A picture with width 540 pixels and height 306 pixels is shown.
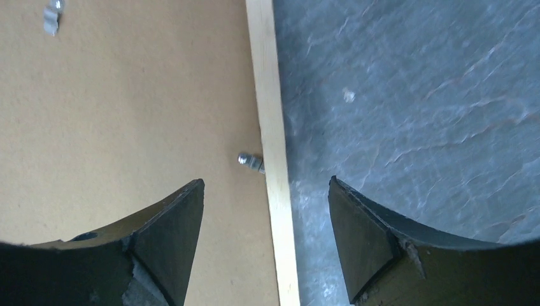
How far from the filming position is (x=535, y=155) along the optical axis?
20.0 cm

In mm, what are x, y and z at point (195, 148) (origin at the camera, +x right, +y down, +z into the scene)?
(-51, -4, 192)

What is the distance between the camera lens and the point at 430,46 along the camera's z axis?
0.592ft

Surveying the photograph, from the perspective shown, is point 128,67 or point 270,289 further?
point 270,289

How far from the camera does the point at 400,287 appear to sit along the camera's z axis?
68 millimetres

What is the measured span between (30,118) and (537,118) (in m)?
0.351

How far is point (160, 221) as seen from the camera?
0.089 metres

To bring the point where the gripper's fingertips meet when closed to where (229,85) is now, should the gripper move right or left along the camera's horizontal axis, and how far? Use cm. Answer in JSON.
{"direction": "left", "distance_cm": 2.4}

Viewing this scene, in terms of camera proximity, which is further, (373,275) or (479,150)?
(479,150)

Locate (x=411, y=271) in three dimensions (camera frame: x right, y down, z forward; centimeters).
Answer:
(3.3, 2.7, 6.3)

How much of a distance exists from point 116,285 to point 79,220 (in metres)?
0.174

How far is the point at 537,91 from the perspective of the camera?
0.621 ft

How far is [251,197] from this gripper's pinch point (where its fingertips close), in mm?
56

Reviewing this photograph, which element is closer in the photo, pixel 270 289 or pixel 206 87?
pixel 206 87

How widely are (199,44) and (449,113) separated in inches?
6.98

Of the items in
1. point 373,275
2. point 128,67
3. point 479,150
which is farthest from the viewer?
point 479,150

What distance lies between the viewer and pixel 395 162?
19.9 cm

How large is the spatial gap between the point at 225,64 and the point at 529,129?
219 mm

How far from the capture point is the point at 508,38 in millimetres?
180

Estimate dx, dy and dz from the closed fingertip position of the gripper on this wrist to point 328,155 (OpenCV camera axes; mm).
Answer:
(44, -16, 47)

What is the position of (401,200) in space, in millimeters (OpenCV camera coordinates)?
(100, 35, 206)

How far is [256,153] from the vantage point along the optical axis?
0.195 meters

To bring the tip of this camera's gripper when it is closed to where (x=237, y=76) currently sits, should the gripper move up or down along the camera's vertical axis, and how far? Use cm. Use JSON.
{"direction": "up", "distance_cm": 6.8}

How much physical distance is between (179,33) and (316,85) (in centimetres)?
9.5

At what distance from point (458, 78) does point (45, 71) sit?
0.901ft

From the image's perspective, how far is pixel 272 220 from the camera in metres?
0.203

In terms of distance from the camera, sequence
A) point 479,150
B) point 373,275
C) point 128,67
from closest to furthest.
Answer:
point 373,275 < point 128,67 < point 479,150
